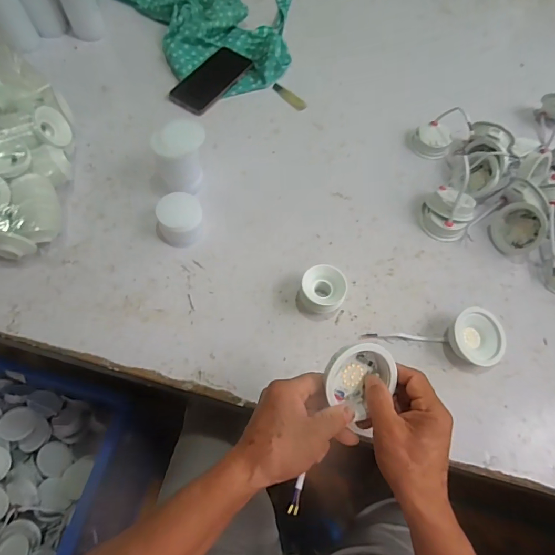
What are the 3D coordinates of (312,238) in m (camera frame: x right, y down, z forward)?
(0.051, -0.057, 0.585)

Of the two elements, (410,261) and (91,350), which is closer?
(91,350)

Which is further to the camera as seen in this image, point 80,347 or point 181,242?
point 181,242

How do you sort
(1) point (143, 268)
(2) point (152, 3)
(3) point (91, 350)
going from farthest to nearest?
(2) point (152, 3)
(1) point (143, 268)
(3) point (91, 350)

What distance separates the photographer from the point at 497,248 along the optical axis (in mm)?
593

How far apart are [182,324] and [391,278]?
29.4 centimetres

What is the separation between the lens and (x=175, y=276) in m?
0.546

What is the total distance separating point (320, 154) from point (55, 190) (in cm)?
40.8

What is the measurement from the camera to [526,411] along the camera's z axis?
1.575 ft

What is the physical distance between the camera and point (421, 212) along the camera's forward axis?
61.5 cm

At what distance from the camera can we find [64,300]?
53.0 cm

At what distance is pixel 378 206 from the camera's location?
61.9 cm

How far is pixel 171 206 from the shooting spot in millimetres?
553

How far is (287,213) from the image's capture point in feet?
1.999

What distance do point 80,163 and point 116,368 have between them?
1.126 ft

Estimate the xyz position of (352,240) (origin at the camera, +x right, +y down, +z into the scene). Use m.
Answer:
(0.110, -0.055, 0.588)

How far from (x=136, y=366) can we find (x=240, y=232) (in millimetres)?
235

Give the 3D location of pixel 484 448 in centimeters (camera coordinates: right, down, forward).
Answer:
(24.1, 19.8, 46.3)

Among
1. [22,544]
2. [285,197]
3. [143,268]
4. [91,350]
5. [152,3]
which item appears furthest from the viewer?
[152,3]

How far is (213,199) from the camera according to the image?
0.614 meters

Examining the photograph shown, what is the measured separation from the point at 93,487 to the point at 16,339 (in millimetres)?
397

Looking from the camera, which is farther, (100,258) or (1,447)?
(1,447)

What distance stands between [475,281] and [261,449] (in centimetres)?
41.1
